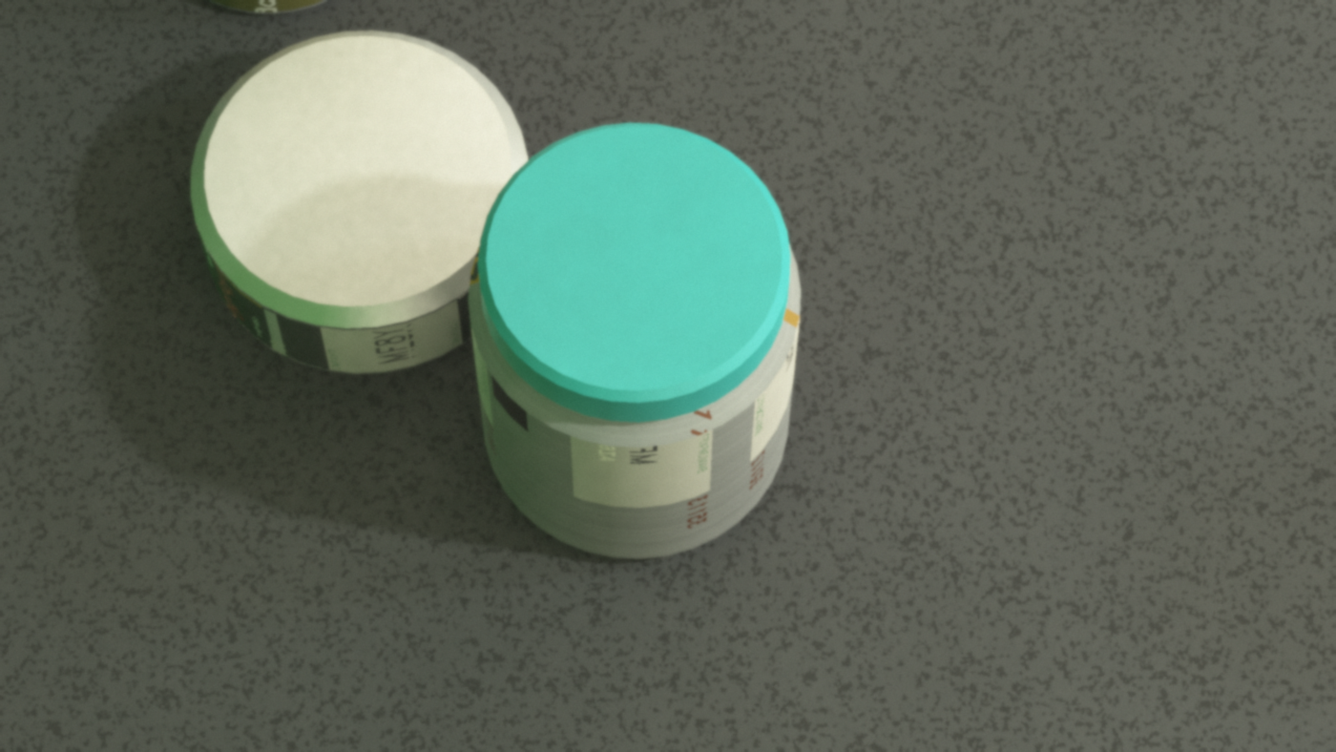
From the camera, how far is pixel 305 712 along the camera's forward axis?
751 mm

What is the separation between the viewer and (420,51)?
2.585 ft

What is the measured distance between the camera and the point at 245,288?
2.504ft

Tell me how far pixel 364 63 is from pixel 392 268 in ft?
0.19

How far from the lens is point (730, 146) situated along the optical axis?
2.680 ft

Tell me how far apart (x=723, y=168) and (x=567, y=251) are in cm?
4.1

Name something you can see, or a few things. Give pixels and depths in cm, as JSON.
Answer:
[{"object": "can", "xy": [353, 198], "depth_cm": 77.0}]

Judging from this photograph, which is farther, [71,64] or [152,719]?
[71,64]

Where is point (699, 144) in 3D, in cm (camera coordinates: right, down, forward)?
(0.7, -5.3, 70.8)

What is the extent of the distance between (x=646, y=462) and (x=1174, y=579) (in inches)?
5.79

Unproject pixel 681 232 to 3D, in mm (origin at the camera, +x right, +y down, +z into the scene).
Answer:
(3, -33, 699)

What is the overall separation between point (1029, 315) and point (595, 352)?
15.6 centimetres

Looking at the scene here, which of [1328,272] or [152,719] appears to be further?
[1328,272]

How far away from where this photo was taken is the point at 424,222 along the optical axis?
2.518ft

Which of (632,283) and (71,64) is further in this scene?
(71,64)

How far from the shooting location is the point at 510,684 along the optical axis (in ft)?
2.47

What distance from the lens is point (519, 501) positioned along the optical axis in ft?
2.50

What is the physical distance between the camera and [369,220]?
768 millimetres
